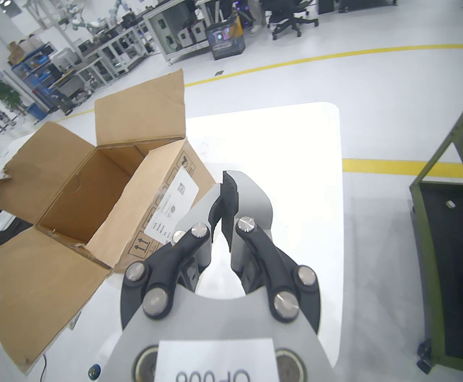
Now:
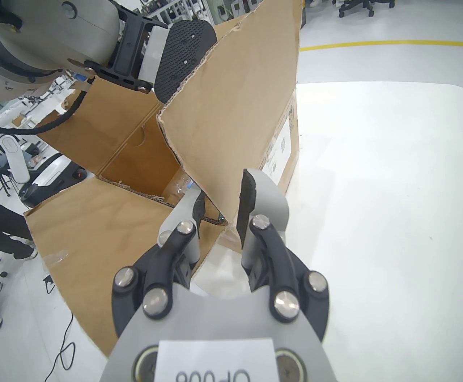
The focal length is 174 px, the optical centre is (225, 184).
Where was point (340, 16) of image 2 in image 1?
[273, 39]
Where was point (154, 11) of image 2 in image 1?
[105, 42]
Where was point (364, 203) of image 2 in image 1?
hidden
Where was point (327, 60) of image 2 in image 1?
[265, 80]
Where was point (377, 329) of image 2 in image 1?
hidden
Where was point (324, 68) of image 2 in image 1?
[262, 87]
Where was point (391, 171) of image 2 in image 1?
[267, 179]
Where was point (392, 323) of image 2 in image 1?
hidden
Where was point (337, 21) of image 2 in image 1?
[272, 43]
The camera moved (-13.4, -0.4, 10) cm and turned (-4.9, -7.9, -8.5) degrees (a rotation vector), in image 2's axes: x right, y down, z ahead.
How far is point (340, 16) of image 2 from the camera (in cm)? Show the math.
Same point in image 1: (273, 39)
Lens distortion: too large to triangulate
Depth ≈ 197.4 cm
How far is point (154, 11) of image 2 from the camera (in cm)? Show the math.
Same point in image 1: (105, 42)
Lens distortion: too large to triangulate
Depth ≈ 385.1 cm
